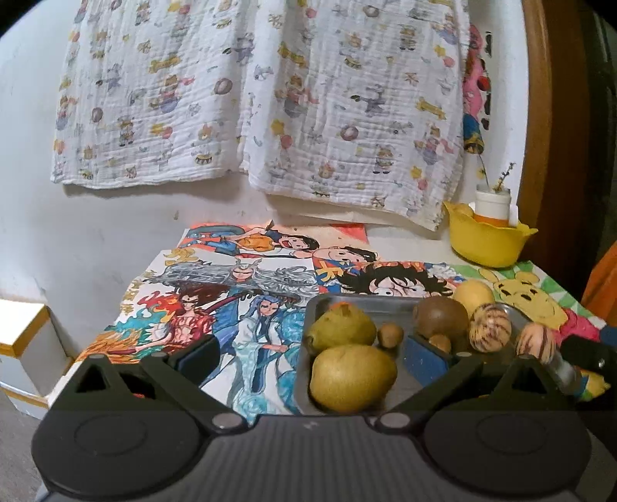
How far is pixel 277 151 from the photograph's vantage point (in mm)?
480

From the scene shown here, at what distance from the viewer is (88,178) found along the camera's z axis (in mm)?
485

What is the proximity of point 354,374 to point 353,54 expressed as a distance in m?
0.563

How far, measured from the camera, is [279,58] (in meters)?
0.409

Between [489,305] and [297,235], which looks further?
[297,235]

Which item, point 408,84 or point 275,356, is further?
point 408,84

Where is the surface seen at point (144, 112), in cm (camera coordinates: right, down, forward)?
(-34.6, -32.3, 45.4)

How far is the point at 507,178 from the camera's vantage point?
58.7 centimetres

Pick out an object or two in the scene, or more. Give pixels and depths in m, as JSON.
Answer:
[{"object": "worktop", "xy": [408, 235], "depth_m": 0.637}, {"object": "small brown fruits", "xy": [390, 335], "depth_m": 0.275}]

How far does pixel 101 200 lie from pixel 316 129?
51.4 cm

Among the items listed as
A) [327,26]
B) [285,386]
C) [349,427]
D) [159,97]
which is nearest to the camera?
[349,427]

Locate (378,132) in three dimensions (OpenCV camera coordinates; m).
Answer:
(0.136, -0.273, 0.520)

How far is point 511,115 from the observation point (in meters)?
0.525

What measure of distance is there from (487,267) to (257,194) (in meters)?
0.507

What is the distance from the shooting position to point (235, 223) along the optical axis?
23.37 inches

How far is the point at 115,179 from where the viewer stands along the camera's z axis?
1.644ft

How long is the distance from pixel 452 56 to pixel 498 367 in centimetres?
64.8

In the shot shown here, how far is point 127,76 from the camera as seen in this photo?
1.338 ft
